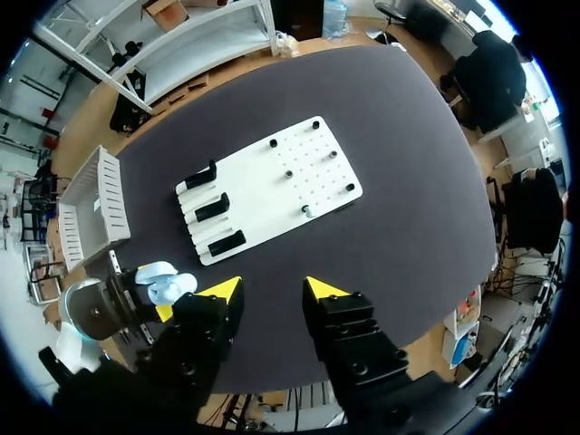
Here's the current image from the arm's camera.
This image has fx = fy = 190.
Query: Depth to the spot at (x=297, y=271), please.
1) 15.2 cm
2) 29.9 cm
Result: 2
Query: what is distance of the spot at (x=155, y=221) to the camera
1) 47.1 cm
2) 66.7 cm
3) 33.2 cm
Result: 3
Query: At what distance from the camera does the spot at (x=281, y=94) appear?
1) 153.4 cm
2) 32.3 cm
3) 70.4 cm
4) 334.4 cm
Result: 2
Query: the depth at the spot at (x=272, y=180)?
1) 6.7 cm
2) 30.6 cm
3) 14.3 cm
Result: 2
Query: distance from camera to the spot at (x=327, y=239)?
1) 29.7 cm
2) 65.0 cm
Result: 1
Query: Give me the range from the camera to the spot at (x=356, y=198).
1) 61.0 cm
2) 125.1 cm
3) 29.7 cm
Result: 3
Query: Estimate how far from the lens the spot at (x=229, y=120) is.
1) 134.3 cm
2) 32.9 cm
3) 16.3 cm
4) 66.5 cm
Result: 2
